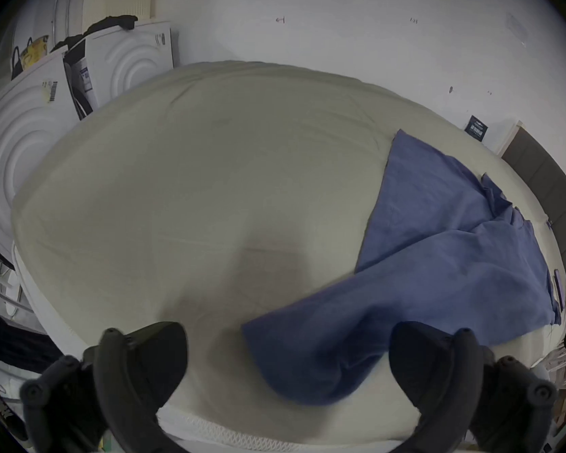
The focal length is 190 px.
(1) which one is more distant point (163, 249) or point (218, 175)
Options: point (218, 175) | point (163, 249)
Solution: point (218, 175)
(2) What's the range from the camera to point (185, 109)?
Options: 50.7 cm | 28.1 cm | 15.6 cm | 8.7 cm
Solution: 28.1 cm
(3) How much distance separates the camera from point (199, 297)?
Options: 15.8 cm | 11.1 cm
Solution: 11.1 cm
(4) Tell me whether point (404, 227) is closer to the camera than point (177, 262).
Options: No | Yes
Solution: No
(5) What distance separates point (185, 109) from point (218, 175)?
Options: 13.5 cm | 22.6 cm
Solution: 22.6 cm
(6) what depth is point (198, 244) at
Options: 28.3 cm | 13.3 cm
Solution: 13.3 cm
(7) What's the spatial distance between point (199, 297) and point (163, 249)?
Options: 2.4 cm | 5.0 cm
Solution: 5.0 cm
